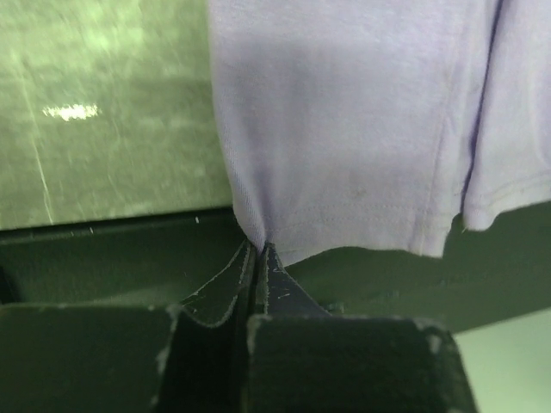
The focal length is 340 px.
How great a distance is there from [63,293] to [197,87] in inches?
4.04

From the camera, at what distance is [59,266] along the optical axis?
0.14m

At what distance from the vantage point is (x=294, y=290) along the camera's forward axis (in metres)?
0.09

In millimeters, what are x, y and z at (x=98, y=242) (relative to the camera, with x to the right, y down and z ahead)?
(-71, 14, 136)

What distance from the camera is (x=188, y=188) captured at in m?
0.14

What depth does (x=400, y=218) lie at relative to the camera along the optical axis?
0.551 feet

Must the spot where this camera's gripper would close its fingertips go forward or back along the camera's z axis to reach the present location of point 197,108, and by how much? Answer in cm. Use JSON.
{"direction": "back", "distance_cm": 2.4}

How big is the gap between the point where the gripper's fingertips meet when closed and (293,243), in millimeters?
18

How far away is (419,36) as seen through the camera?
0.439 ft

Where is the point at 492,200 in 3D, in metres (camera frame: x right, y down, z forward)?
(0.117, -0.005, 0.179)

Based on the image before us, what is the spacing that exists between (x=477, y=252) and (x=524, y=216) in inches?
1.46

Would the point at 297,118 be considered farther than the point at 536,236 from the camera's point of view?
No

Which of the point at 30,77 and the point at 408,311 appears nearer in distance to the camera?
the point at 30,77

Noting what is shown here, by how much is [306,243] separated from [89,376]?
13.5 cm

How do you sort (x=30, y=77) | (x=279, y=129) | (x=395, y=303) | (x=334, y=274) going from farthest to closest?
1. (x=395, y=303)
2. (x=334, y=274)
3. (x=279, y=129)
4. (x=30, y=77)

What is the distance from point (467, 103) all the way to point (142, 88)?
0.14 meters

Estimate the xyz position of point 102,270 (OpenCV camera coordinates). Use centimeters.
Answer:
(-7.3, 2.6, 14.2)

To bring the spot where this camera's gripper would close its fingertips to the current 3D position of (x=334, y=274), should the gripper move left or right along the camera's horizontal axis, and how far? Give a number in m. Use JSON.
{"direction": "right", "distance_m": 0.038}

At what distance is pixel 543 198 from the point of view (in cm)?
19.8

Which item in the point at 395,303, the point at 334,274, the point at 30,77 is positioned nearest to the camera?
the point at 30,77

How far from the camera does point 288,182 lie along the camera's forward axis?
0.15 meters

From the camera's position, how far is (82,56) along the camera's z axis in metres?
0.11

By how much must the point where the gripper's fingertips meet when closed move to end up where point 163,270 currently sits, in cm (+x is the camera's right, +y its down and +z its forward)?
(-4.4, 1.0, 0.1)

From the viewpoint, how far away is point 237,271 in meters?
0.11

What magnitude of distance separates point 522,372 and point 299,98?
345 millimetres

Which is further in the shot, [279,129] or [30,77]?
[279,129]

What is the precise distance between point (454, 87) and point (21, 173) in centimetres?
17.6
